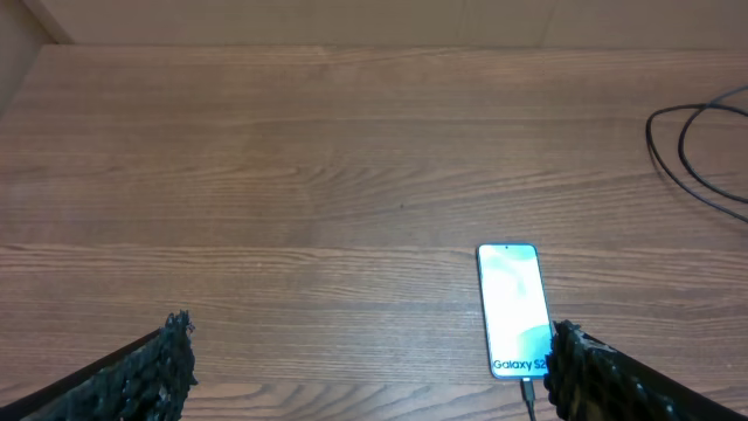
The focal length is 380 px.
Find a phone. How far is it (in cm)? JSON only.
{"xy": [516, 309], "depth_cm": 45.2}
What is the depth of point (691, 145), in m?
0.570
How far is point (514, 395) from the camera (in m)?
0.416
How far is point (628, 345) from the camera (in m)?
0.440
